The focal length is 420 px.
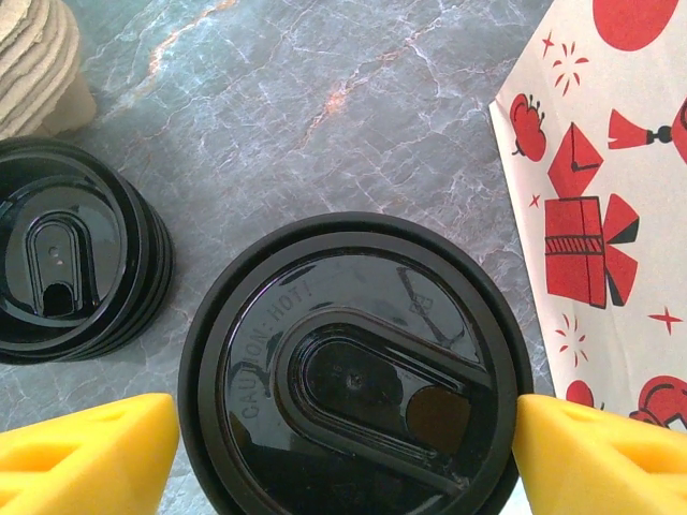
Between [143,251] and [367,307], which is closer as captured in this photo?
[367,307]

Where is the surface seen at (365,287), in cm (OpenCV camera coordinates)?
(0.7, 0.7, 10.2)

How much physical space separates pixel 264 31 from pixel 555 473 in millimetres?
272

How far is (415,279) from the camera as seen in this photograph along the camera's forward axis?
102 mm

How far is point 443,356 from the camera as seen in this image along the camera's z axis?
0.320 feet

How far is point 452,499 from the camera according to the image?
0.094 m

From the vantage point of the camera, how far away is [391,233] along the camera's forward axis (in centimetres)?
10.6

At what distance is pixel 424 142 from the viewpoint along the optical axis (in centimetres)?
24.2

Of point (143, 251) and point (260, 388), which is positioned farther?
point (143, 251)

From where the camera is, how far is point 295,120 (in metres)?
0.246

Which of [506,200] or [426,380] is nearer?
[426,380]

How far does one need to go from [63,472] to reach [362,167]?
20.3cm

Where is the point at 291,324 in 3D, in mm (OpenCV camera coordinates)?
(-11, 16, 100)

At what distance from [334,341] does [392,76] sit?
203mm

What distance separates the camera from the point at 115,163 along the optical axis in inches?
9.45

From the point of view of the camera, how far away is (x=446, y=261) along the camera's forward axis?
10.3 centimetres

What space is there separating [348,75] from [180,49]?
4.13 inches

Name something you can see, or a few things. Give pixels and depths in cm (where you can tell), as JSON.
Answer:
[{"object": "paper bag", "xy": [601, 214]}, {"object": "takeout coffee", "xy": [354, 365], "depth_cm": 9.9}]
